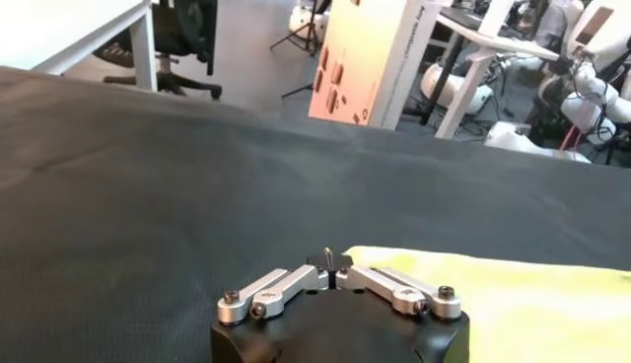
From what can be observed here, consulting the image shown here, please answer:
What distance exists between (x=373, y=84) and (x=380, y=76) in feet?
0.163

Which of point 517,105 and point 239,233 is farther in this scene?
point 517,105

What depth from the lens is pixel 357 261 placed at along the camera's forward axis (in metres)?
0.228

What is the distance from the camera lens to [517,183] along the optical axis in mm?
370

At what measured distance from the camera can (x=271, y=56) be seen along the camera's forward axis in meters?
2.842

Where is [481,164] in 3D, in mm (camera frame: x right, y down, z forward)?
(200, -22, 389)

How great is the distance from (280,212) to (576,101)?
1.988 m

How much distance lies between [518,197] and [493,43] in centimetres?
95.3

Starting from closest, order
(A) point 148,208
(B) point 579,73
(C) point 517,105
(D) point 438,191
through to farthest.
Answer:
(A) point 148,208, (D) point 438,191, (B) point 579,73, (C) point 517,105

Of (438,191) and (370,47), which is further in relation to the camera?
(370,47)

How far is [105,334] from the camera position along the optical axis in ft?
0.525

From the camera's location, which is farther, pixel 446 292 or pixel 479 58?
pixel 479 58

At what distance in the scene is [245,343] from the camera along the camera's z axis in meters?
0.138

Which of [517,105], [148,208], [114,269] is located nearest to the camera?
[114,269]

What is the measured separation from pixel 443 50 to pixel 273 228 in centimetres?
392.5

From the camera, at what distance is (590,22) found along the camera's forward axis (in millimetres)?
1539

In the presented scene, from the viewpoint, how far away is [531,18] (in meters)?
3.855

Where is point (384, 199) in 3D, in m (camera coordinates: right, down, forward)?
(0.062, 0.015, 0.292)

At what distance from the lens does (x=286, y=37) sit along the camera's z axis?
321.8 centimetres

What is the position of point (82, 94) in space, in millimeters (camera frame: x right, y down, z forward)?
(-227, -86, 312)

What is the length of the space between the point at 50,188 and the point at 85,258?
0.070 m

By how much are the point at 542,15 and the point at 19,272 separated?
16.379ft

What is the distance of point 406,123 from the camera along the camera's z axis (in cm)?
232.5
